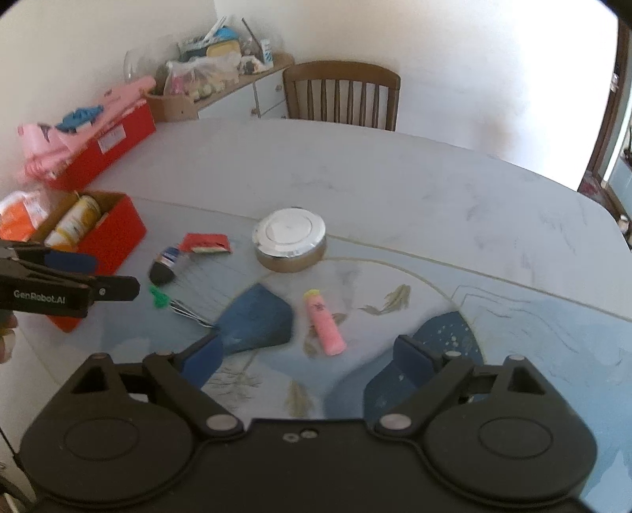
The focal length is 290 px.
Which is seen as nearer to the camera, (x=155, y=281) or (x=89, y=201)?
(x=155, y=281)

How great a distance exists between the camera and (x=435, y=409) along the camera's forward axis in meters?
0.060

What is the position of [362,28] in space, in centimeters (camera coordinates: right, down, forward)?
(18.9, -88.4, 79.6)

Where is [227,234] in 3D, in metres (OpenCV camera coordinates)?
(-0.098, -0.041, 0.337)

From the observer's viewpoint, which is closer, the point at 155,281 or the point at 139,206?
the point at 155,281

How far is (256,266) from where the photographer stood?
0.301 m

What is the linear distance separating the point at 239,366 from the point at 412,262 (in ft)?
0.635

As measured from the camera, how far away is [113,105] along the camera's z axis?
46.9 cm

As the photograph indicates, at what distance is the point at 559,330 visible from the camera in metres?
0.213

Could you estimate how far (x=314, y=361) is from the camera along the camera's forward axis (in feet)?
0.753

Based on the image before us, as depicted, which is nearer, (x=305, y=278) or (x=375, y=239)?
(x=305, y=278)

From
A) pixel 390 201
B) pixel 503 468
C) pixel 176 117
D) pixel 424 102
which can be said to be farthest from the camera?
pixel 424 102

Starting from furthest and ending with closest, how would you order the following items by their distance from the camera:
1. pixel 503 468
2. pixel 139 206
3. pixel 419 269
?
pixel 139 206 → pixel 419 269 → pixel 503 468

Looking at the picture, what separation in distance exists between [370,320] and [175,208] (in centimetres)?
31.2

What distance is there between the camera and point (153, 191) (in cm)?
43.0

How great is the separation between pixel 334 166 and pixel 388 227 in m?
0.150

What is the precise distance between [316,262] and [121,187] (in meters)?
0.429

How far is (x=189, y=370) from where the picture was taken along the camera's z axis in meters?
0.091

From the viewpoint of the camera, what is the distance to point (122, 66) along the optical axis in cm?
60.0

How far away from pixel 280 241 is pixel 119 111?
515mm

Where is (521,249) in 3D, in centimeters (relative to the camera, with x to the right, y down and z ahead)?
(25.3, -2.4, 28.6)

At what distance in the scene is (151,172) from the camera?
47.8 centimetres

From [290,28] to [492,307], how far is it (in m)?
1.207
